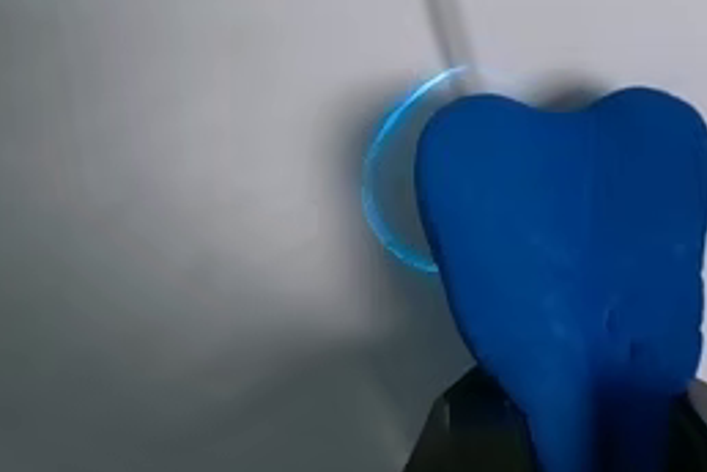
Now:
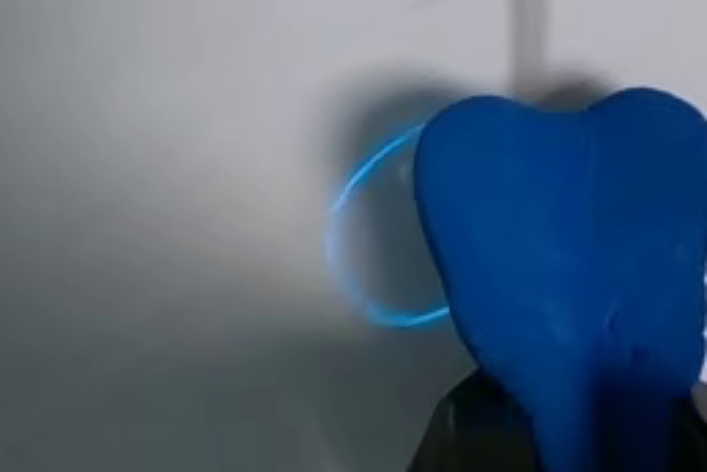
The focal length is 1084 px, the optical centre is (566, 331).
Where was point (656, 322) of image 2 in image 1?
moved
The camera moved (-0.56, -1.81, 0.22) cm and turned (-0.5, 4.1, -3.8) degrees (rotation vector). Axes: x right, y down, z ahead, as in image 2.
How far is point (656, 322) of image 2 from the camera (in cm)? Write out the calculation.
In image 1: it moved, so can't triangulate
Estimated depth ≈ 12.1 cm
